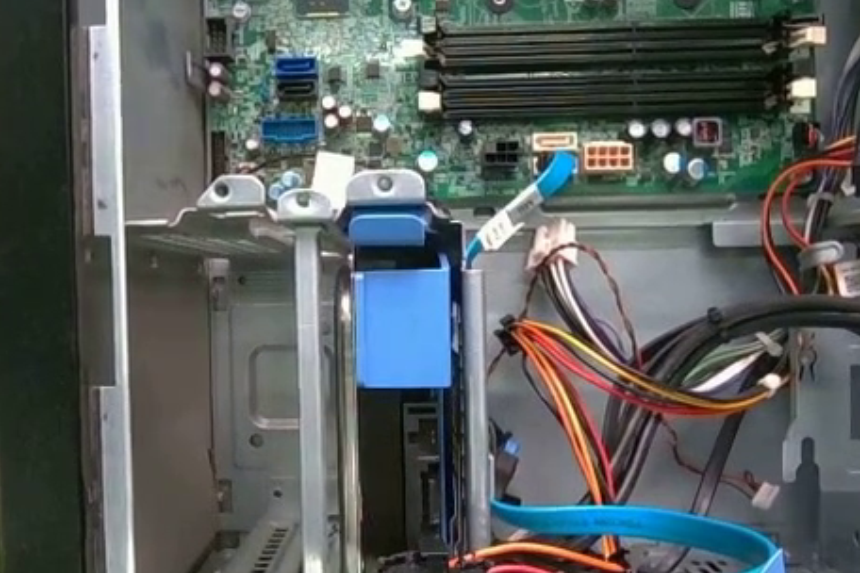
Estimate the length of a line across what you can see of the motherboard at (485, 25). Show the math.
True size ~ 23.8 cm
Edge pixels: (208, 25), (815, 25)
Size in pixels = 815 - 208 = 607 px
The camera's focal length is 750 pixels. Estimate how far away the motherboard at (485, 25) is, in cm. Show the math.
Distance = focal length * true size / size in pixels = 750 * 23.8 / 607 = 29.4 cm
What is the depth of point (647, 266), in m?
0.31
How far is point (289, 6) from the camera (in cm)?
30.8
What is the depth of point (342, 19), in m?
0.31
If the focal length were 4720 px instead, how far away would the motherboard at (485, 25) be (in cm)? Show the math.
Distance = focal length * true size / size in pixels = 4720 * 23.8 / 607 = 185.1 cm
